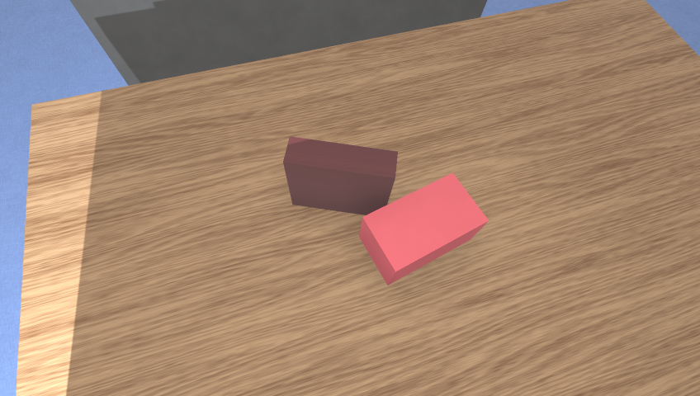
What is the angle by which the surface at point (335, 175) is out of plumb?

0 deg

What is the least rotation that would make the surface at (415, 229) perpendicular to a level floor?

90 deg

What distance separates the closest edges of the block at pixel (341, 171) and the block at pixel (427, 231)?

6 millimetres

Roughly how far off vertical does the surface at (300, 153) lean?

90 deg

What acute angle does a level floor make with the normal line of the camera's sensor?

64 deg

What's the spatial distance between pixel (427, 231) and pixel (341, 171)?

88 millimetres

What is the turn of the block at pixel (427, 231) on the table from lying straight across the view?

29 deg

